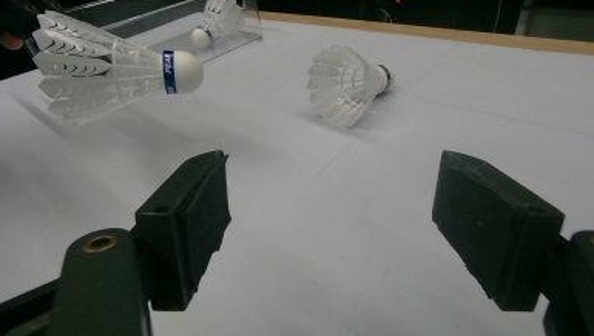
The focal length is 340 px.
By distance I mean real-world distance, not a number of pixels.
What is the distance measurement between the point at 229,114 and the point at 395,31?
0.901ft

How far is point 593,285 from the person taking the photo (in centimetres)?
5.2

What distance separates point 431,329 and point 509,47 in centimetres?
35.4

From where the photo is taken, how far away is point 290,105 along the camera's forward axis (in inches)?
12.28

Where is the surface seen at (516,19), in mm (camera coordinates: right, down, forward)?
(928, -631, 1381)

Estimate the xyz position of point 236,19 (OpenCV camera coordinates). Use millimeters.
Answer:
(-77, -190, 427)

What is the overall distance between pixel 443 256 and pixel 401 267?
0.022 m

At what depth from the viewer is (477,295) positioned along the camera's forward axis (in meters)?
0.148

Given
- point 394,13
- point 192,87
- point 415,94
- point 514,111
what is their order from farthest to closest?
point 394,13, point 415,94, point 514,111, point 192,87

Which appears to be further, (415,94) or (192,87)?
(415,94)

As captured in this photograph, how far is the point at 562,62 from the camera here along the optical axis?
313 mm

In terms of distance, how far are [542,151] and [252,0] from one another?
374 mm

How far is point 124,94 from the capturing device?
0.635ft

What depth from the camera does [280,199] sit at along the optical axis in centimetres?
21.5

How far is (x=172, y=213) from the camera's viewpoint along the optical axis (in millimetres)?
68

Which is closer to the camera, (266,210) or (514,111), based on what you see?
(266,210)

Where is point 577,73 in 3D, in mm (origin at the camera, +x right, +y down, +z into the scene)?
(252, -85, 292)

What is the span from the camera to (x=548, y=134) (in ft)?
0.760

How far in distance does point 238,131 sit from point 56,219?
143 mm

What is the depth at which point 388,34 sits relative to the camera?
43.3 cm

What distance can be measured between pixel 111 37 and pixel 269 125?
13.1cm

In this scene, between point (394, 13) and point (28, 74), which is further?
point (394, 13)

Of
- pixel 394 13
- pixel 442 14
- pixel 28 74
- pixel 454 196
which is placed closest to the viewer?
pixel 454 196
